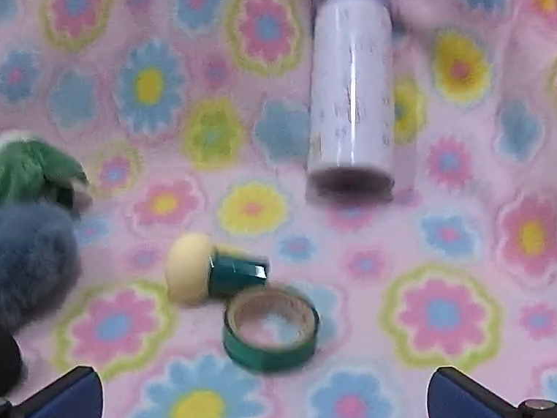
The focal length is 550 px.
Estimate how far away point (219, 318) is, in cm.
29.6
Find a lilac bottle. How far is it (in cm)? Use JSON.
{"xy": [350, 145], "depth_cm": 36.3}
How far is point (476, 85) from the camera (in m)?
0.393
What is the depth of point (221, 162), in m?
0.425
